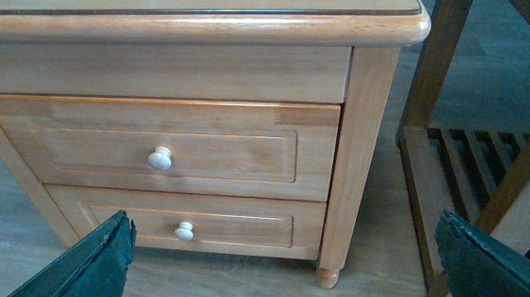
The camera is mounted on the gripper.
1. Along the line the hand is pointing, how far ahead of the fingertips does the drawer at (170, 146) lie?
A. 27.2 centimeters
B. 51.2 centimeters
A
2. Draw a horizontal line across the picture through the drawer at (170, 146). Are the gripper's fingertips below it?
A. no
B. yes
B
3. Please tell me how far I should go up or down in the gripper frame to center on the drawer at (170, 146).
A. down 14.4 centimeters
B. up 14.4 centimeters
A
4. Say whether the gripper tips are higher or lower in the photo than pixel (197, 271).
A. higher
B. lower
A
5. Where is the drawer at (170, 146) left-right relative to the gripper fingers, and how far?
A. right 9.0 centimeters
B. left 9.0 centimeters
B
